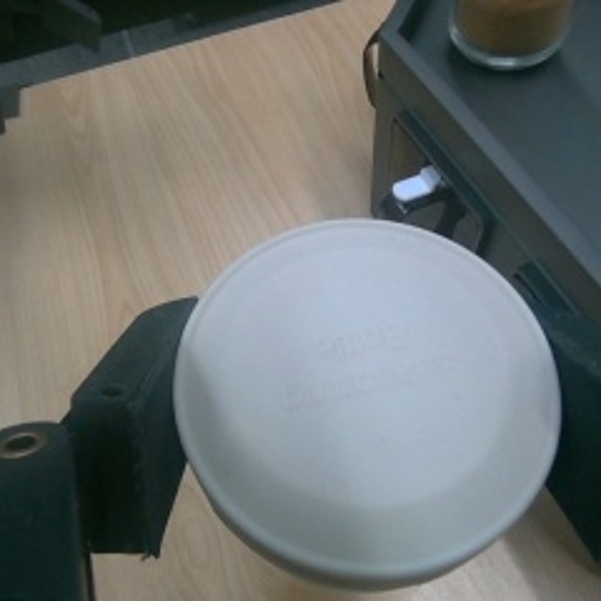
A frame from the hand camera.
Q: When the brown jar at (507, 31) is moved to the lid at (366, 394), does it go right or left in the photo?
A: left
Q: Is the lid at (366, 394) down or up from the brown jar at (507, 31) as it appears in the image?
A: down
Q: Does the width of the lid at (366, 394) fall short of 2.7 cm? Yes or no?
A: No
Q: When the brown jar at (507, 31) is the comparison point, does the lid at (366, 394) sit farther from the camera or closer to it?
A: closer
